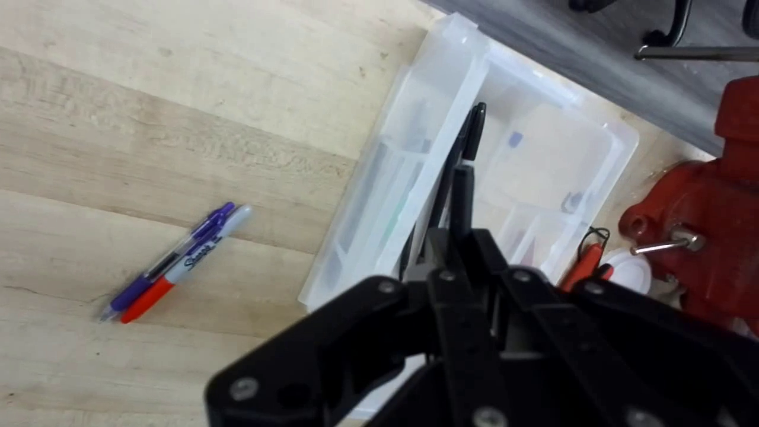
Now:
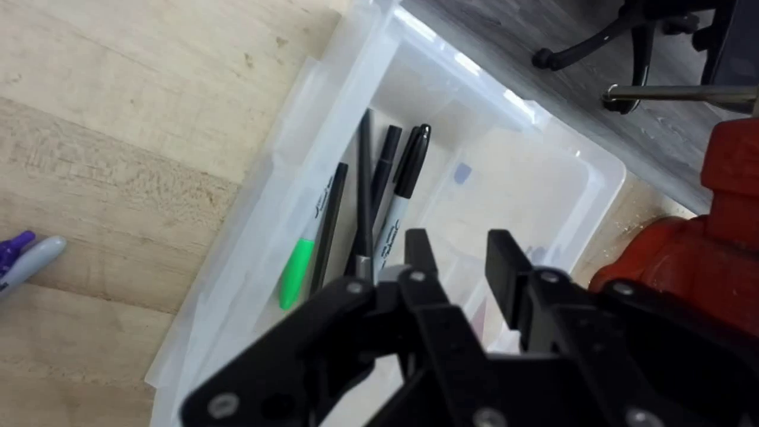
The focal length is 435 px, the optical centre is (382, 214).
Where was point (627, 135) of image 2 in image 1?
[669, 72]
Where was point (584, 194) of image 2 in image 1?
[610, 156]
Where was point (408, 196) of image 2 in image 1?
[472, 158]
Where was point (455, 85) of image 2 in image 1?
[514, 80]
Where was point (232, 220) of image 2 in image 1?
[353, 186]
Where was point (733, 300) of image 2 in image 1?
[736, 227]
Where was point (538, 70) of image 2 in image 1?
[575, 13]
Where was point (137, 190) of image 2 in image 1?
[292, 169]
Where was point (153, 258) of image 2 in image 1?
[302, 216]
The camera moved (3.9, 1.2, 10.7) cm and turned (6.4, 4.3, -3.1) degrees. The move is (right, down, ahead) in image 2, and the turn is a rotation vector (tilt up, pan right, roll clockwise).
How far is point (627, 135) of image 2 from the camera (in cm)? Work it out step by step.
In image 1: (669, 72)
Lens distortion: small
Without the rotation = (669, 72) rotated by (-6.4, -4.3, 3.1) degrees = (623, 143)
Disparity in y = 143 − 135 = 8 px, too small to triangulate
Depth by eye ≈ 163.7 cm
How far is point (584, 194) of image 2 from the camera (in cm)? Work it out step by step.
In image 1: (610, 156)
Lens distortion: small
Without the rotation = (610, 156) rotated by (-6.4, -4.3, 3.1) degrees = (570, 217)
Disparity in y = 217 − 194 = 23 px
Pixels from centre = 217 − 214 = 3 px
Depth = (focal length × move down − pixels from centre × move ahead) ÷ disparity = (435 × 1.2 − 3 × 10.7) ÷ 23 = (522 − 32.1) ÷ 23 = 489.9 ÷ 23 = 21.3 cm
